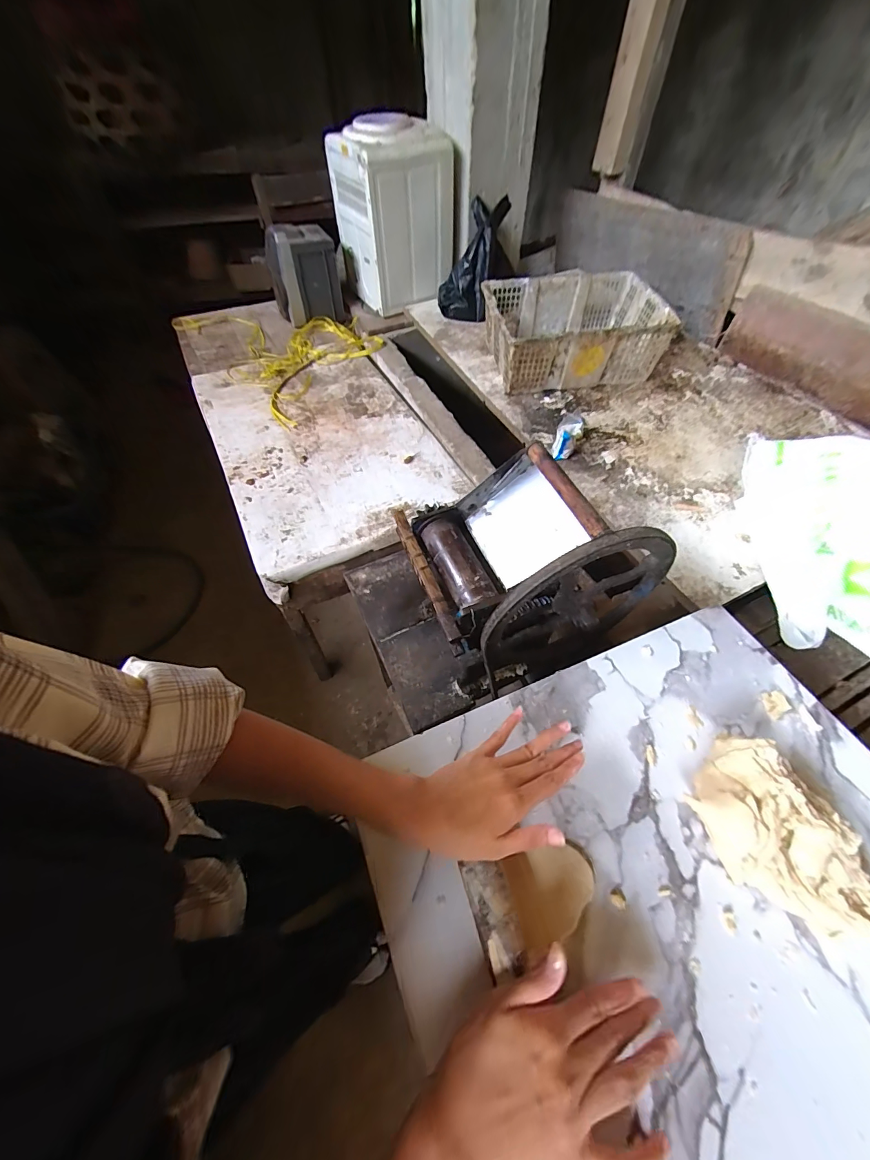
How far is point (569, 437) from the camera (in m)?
0.957
